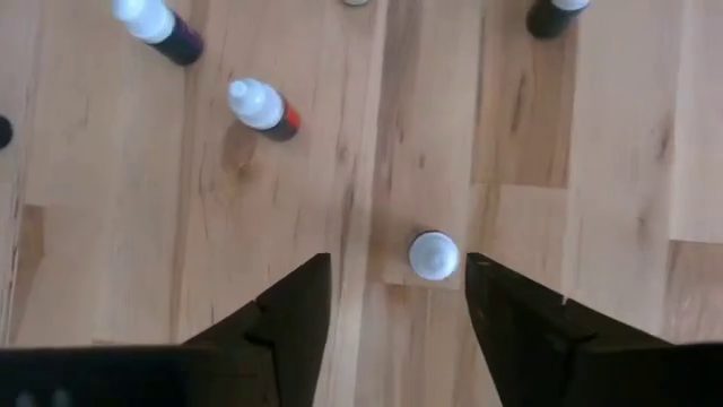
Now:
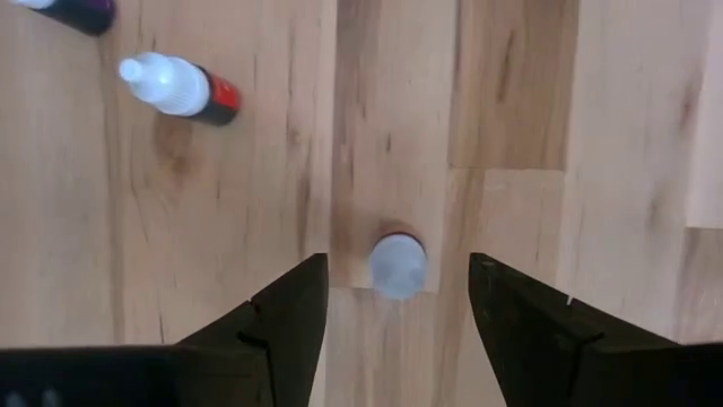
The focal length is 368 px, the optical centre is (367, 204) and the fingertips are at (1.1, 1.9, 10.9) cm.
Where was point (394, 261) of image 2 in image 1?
[424, 259]
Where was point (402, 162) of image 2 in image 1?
[433, 176]
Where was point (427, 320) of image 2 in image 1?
[450, 315]
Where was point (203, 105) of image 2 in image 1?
[277, 121]
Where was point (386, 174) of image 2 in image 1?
[419, 186]
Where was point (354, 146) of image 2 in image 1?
[392, 163]
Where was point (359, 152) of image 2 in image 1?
[397, 167]
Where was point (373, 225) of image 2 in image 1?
[406, 228]
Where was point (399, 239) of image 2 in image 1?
[429, 240]
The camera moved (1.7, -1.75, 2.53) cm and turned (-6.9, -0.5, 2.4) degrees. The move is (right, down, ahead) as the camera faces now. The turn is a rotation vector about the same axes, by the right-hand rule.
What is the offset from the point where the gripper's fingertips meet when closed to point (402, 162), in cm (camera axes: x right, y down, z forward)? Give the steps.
Same point in image 1: (433, 176)
Lens distortion: small
Corrected for the turn = (433, 176) rotated by (6.9, 0.5, -2.4) degrees = (435, 128)
Parallax in y = 128 − 162 = -34 px
Pixels from centre = 128 − 204 = -76 px
Depth = (focal length × move down − pixels from centre × move ahead) / parallax = (368 × (-1.75) − (-76) × 2.53) / (-34) = (-644 − (-192.28)) / (-34) = -451.72 / (-34) = 13.3 cm
Right of the camera = (x − centre x) × depth / focal length = (402 − 367) × 13.3 / 368 = 1.3 cm
Down from the camera = (y − centre y) × depth / focal length = (162 − 204) × 13.3 / 368 = -1.5 cm
From the fingertips = (right, down, depth) − fingertips = (1.3, -1.5, 13.3) − (1.1, 1.9, 10.9) = (0.2, -3.4, 2.4) cm
Between the fingers? no
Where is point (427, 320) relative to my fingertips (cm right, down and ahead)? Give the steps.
Same point in image 1: (450, 315)
Lens distortion: small
Corrected for the turn = (450, 315) rotated by (6.9, 0.5, -2.4) degrees = (455, 265)
Parallax in y = 265 − 320 = -55 px
Pixels from centre = 265 − 204 = 61 px
Depth = (focal length × move down − pixels from centre × move ahead) / parallax = (368 × (-1.75) − 61 × 2.53) / (-55) = (-644 − 154.33) / (-55) = -798.33 / (-55) = 14.5 cm
Right of the camera = (x − centre x) × depth / focal length = (427 − 367) × 14.5 / 368 = 2.4 cm
Down from the camera = (y − centre y) × depth / focal length = (320 − 204) × 14.5 / 368 = 4.6 cm
From the fingertips = (right, down, depth) − fingertips = (2.4, 4.6, 14.5) − (1.1, 1.9, 10.9) = (1.3, 2.7, 3.6) cm
Between the fingers? no
